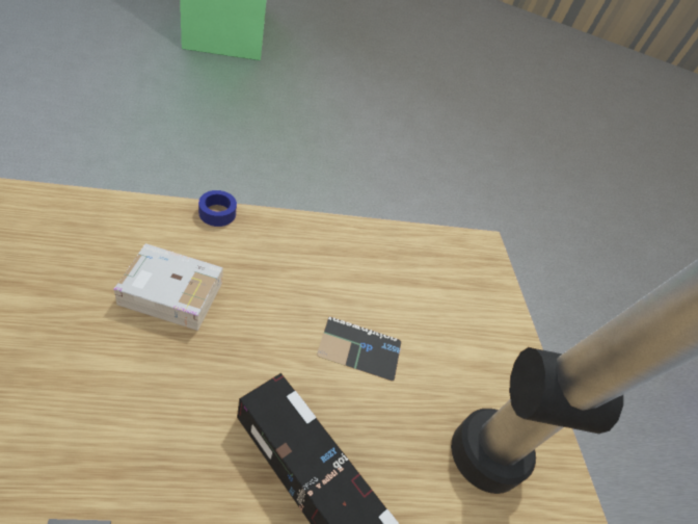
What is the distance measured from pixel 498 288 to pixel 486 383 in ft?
0.475

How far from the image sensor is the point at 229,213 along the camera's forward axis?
606mm

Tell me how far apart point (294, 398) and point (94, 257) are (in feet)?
0.945

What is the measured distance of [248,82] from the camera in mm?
2095

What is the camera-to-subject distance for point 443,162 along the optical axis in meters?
2.006

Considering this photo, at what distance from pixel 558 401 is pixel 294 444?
0.208 meters

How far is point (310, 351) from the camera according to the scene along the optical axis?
52.6 centimetres

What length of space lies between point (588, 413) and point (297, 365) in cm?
26.7

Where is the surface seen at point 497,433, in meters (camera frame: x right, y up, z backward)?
(0.127, -0.147, -0.439)

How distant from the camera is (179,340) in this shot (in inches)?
19.66

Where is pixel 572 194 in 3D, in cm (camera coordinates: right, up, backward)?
(88.6, 26.8, -204.8)

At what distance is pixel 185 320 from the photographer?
502 millimetres

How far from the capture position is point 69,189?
59.9 centimetres

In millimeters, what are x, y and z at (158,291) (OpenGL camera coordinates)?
(-196, -30, -498)

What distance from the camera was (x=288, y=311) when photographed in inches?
21.80

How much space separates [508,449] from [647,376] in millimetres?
159

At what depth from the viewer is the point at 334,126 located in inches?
79.32
